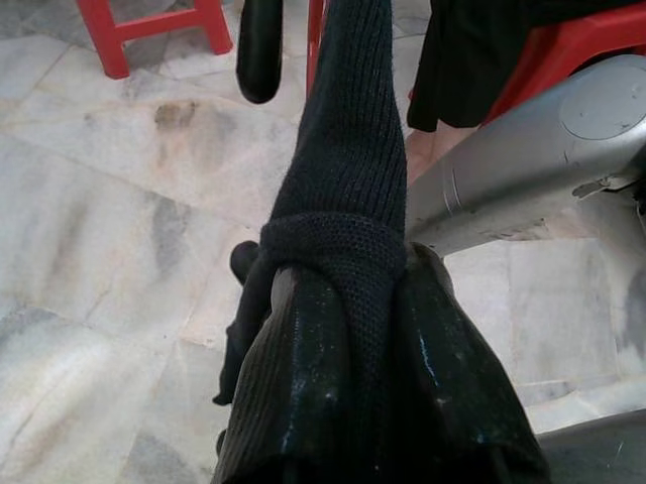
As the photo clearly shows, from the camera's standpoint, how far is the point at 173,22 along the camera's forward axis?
1006 millimetres

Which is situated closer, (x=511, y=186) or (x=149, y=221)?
(x=511, y=186)

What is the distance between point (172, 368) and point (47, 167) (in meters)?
0.56

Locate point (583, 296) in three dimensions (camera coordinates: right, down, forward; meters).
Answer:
(0.574, 0.126, 0.898)

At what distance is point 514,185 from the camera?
0.32m

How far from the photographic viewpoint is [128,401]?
756mm

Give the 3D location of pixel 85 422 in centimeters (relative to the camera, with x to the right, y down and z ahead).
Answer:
(-43.9, 33.3, 73.5)

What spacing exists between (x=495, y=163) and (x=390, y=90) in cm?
27.0

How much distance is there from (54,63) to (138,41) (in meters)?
0.22

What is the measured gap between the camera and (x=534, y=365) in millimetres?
837

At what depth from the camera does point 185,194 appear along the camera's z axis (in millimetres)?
940

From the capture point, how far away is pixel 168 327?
816mm

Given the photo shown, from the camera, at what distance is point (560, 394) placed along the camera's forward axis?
2.685 feet

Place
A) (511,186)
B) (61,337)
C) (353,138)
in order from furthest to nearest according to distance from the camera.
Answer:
(61,337)
(511,186)
(353,138)

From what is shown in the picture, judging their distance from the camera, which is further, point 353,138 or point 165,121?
point 165,121

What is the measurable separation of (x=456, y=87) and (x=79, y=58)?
3.214ft

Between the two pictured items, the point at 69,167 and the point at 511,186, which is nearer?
the point at 511,186

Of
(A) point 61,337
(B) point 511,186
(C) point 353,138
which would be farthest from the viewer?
(A) point 61,337

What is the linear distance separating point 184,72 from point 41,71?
349 mm

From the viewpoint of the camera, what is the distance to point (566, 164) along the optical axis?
286mm

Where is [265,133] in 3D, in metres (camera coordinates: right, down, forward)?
(-0.153, -0.273, 1.035)

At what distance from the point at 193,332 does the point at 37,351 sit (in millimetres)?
290

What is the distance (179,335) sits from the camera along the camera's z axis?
2.665 feet
